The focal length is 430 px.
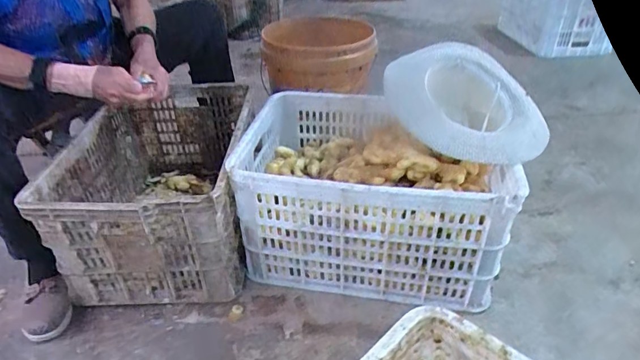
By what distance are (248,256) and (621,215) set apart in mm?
905

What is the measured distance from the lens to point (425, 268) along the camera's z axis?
2.678ft

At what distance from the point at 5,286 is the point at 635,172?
1534mm

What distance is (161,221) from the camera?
745mm

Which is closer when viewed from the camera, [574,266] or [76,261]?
[76,261]

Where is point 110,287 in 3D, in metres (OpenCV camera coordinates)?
(-0.412, 0.211, 0.852)

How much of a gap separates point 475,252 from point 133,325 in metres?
0.656

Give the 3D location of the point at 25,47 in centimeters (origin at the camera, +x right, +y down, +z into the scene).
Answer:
(-58.6, -26.3, 86.3)

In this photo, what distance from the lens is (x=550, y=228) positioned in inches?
41.25

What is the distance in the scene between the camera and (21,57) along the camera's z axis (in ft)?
2.482

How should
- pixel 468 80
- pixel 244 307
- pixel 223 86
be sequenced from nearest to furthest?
pixel 244 307, pixel 468 80, pixel 223 86

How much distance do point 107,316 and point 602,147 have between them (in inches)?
53.45

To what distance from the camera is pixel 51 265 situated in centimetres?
81.7

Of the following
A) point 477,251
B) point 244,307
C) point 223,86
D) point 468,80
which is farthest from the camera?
point 223,86

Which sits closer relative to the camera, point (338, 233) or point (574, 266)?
point (338, 233)

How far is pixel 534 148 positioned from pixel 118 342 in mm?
858

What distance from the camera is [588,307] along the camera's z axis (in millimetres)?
857

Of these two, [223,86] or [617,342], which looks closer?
[617,342]

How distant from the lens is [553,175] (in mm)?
1234

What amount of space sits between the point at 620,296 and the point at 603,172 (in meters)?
0.448

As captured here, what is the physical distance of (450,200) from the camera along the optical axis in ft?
2.362

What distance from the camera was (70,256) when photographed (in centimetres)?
79.3

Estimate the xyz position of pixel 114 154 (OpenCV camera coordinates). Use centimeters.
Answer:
(-50.1, -6.2, 105.9)
